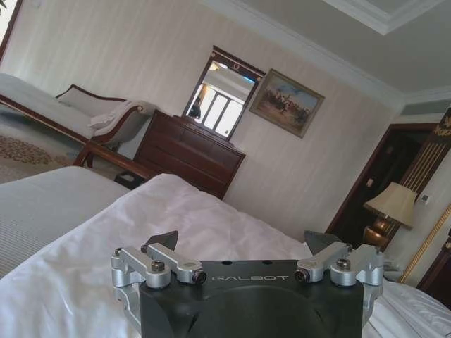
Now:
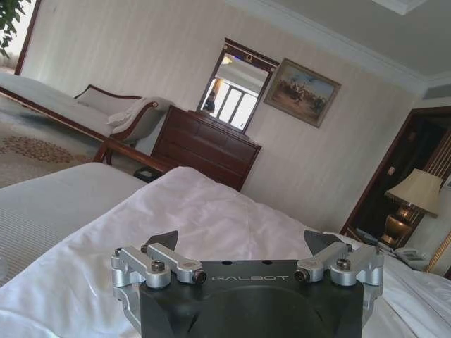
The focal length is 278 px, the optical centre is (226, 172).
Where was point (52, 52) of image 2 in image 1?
[34, 49]
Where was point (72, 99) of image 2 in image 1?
[54, 98]
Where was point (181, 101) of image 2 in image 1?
[166, 106]
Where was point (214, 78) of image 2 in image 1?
[201, 84]
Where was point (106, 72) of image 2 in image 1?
[90, 72]
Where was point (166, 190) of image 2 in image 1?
[148, 198]
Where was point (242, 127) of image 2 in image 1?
[226, 135]
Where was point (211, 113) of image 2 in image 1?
[196, 119]
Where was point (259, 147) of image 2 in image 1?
[243, 155]
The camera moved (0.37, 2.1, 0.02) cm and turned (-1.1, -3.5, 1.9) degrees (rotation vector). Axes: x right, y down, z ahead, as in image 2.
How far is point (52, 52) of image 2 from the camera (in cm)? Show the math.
Same point in image 1: (34, 49)
Lens distortion: small
Corrected for the turn = (34, 49) rotated by (1.1, 3.5, -1.9) degrees = (53, 54)
Disparity in y = 54 − 52 = 2 px, too small to triangulate
Depth ≈ 360.4 cm
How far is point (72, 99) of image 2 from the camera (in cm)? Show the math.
Same point in image 1: (54, 98)
Lens distortion: small
Corrected for the turn = (54, 98) rotated by (1.1, 3.5, -1.9) degrees = (74, 100)
Disparity in x = 74 − 72 = 2 px, too small to triangulate
Depth ≈ 349.8 cm
